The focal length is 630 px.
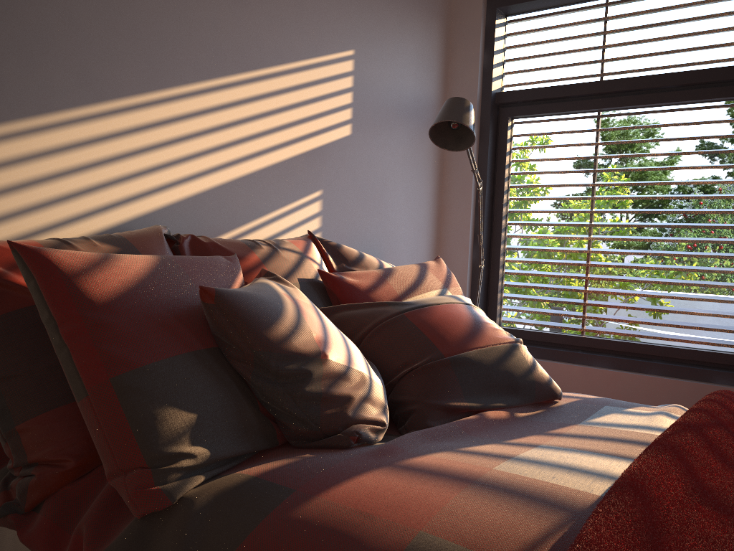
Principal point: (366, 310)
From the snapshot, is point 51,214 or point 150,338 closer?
point 150,338

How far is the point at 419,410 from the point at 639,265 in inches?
79.2

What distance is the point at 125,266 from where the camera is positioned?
142cm

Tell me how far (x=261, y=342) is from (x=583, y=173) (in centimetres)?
249

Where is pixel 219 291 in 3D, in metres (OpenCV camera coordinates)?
(-0.33, -0.04, 1.41)

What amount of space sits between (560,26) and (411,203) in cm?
123

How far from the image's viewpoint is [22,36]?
67.6 inches

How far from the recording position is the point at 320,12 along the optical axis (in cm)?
267

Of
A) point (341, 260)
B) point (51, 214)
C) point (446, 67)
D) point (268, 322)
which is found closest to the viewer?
point (268, 322)

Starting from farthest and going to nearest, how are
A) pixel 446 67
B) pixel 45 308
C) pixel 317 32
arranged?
pixel 446 67, pixel 317 32, pixel 45 308

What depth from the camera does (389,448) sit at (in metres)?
1.40

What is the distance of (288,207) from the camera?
2.62 meters

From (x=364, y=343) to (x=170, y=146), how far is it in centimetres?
94

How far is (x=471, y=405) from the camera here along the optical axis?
177 centimetres

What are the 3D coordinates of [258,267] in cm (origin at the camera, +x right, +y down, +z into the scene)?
(-35, -14, 204)

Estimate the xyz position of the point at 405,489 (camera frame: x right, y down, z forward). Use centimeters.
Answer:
(7, 33, 119)

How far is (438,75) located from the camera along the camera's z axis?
3.50 m

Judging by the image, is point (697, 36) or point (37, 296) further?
point (697, 36)

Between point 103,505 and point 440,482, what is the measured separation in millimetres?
686

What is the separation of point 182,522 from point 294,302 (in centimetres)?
66

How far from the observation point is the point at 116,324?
1.31 meters

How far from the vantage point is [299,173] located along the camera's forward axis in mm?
2660
